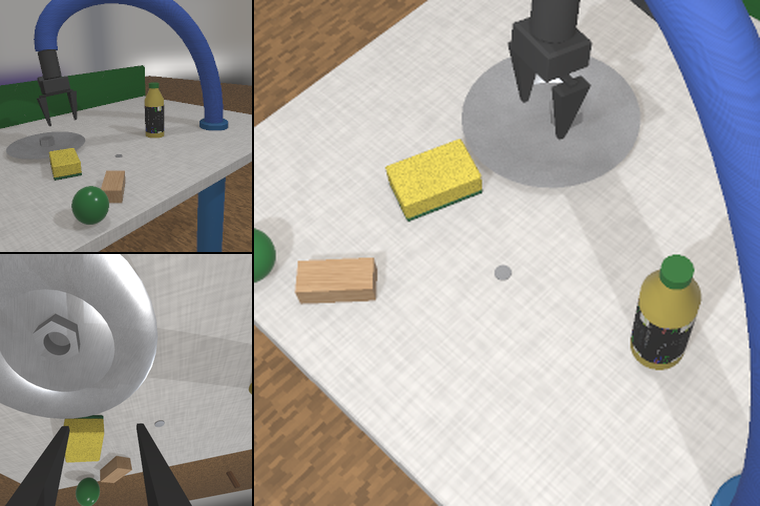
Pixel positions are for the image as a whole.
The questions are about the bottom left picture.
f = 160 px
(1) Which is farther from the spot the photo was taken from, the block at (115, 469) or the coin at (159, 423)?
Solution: the block
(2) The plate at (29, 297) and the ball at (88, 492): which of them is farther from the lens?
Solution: the ball
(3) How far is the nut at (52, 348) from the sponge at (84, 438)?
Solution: 5.9 inches
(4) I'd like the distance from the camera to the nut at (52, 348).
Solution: 6.3 inches
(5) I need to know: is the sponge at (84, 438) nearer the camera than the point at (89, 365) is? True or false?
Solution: false
